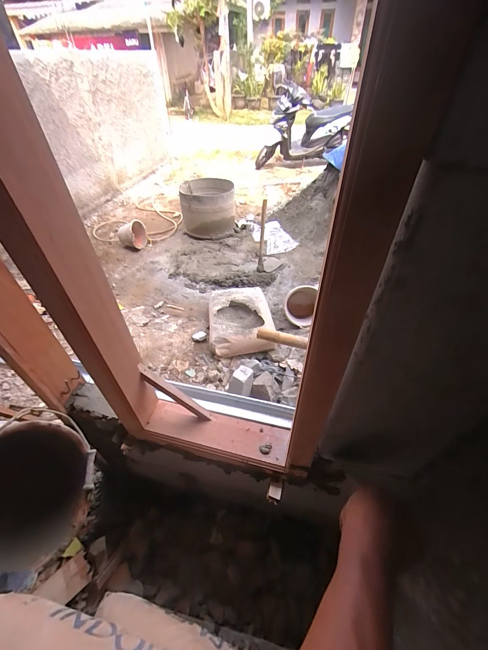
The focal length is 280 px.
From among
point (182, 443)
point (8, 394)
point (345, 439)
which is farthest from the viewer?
point (8, 394)

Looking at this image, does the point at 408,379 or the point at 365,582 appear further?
the point at 408,379

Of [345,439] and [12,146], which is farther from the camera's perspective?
[345,439]

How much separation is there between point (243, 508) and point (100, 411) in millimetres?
670

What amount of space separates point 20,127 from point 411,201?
1.490ft

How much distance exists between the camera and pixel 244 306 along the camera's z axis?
1990 millimetres

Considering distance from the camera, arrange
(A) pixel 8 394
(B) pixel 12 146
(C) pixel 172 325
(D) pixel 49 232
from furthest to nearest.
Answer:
(C) pixel 172 325 → (A) pixel 8 394 → (D) pixel 49 232 → (B) pixel 12 146

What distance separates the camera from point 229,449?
0.73 metres

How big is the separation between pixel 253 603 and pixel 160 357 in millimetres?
1212

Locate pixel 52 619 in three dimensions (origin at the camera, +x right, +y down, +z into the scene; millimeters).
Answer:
(-266, 411, 394)

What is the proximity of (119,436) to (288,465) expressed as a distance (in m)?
0.49

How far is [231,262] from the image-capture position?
280.1 centimetres

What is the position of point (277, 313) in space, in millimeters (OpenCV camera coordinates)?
(255, -84, 2124)

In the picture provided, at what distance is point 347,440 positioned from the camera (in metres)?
0.57

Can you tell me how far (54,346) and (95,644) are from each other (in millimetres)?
608

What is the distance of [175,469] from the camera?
40.92 inches

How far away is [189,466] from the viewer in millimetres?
1008

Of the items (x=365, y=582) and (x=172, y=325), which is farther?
(x=172, y=325)

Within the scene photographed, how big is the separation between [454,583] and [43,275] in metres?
0.79

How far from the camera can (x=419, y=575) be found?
545mm

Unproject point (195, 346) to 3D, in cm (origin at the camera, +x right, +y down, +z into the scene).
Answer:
(-31.1, 13.7, 182.5)

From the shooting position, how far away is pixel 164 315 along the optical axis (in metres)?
2.11

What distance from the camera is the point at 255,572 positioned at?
941 mm
